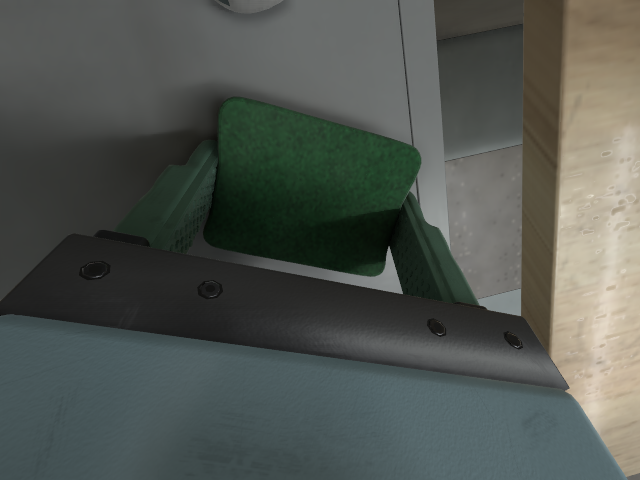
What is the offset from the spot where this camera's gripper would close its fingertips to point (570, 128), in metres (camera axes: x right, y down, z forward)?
(0.150, -0.036, 0.021)

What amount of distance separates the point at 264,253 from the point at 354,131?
67 mm

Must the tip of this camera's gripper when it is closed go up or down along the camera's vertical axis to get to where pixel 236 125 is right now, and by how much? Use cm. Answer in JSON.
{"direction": "up", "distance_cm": 1.8}

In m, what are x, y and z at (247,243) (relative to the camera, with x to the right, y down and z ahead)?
(-0.033, 0.002, 0.134)

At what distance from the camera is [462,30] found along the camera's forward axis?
900mm

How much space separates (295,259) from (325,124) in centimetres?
6.1

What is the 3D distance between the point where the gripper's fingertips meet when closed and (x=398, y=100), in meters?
0.064

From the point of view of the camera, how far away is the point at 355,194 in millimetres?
134

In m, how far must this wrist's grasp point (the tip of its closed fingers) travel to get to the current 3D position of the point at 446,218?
0.087

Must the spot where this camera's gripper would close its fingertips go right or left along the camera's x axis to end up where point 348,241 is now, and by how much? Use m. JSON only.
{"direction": "right", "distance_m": 0.018}

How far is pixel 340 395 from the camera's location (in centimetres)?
4.9

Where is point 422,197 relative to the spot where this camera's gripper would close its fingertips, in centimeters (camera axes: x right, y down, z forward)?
(6.4, 0.4, 2.2)

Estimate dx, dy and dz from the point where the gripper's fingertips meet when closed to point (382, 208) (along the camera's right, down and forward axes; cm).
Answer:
(3.4, 1.4, -1.3)

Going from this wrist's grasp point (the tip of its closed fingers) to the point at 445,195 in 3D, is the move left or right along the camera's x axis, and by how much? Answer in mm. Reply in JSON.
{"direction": "right", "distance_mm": 78}

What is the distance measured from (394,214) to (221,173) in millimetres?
79

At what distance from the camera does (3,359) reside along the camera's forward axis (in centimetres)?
4.0

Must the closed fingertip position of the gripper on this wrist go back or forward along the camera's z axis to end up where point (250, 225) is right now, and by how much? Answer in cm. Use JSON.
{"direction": "back", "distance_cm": 1.8}

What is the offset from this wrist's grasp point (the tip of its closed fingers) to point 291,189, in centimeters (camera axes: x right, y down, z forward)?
(-0.8, 0.6, -2.0)

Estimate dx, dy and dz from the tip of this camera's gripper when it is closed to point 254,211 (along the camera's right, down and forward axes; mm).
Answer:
(-24, 16, -19)

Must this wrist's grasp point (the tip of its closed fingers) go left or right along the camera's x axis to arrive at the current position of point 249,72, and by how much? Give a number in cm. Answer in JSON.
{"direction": "left", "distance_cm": 2.9}
